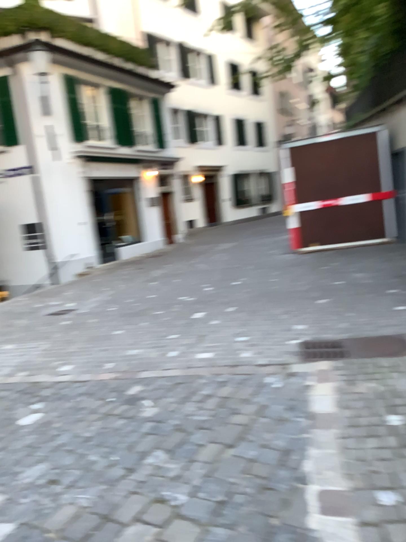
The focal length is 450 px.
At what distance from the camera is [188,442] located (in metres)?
2.66

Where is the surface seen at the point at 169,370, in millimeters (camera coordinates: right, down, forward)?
(-289, 927, 3928)

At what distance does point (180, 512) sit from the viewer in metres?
2.06

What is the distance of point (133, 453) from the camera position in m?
2.61

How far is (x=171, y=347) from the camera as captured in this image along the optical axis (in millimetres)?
4547

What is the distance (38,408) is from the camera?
3.45 m

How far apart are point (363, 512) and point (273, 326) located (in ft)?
9.41

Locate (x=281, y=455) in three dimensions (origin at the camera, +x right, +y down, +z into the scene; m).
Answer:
(0.43, 1.03, 2.42)

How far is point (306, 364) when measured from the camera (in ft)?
12.1

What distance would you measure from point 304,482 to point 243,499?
32cm

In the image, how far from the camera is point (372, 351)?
12.4 ft

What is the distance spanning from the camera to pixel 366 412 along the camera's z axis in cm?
276

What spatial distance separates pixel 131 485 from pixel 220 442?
1.88 feet

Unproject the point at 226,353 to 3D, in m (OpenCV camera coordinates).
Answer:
(0.23, 0.83, 4.17)

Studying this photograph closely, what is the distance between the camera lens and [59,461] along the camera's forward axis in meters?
2.62

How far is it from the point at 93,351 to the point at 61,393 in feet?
3.35
